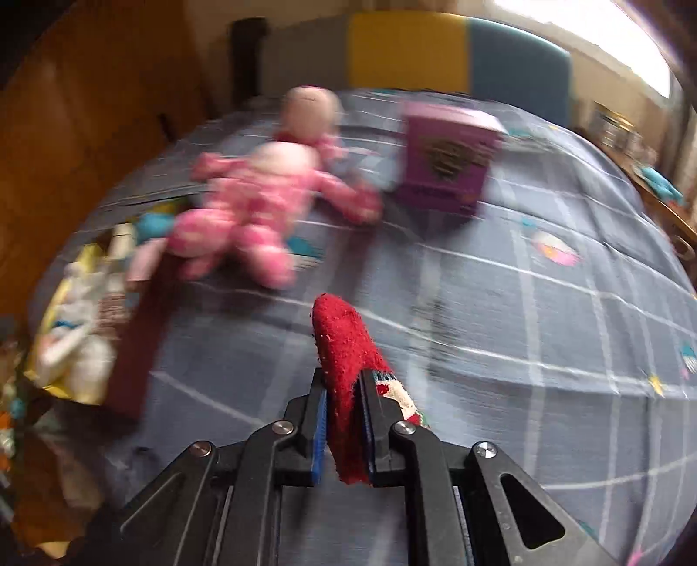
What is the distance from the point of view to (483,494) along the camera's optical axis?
0.050 meters

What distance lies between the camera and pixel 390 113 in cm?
48.9

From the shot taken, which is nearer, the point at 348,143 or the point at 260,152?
the point at 260,152

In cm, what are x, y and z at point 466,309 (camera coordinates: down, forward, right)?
(0.4, 21.2, 10.6)

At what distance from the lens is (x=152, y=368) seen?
0.203 meters

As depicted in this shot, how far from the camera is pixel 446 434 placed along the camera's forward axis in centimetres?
15.4

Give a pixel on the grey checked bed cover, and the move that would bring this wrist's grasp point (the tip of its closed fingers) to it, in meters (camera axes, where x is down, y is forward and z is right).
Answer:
[544,327], offset (-0.016, 0.064, 0.183)

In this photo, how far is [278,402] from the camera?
0.586 feet

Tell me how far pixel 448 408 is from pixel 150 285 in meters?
0.292

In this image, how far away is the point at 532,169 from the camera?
33.3cm

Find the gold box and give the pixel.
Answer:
(57, 374)

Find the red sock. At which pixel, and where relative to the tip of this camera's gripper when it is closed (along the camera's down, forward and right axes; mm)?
(348, 370), offset (-9, -19, 2)

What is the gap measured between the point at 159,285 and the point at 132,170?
103.1 cm

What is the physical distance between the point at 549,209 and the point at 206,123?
102.3cm

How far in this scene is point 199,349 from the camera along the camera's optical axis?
210mm

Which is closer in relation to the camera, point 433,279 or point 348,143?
point 433,279

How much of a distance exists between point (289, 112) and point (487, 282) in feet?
0.945

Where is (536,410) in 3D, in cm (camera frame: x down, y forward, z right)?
(8.1, 15.3, 14.7)

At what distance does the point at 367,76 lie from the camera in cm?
62.2

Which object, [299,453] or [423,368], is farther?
[423,368]
